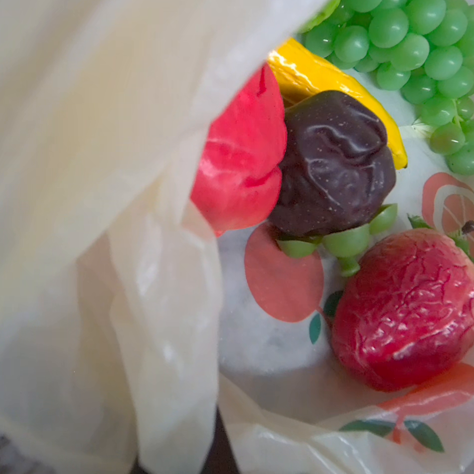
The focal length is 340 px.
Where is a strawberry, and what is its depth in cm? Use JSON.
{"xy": [411, 311], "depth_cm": 12.8}
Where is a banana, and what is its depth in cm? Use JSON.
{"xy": [313, 72], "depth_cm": 14.5}
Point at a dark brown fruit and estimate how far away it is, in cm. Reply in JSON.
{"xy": [333, 160], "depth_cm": 11.7}
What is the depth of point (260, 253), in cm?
14.9
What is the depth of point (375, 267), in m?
0.14
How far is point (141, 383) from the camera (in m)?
0.07
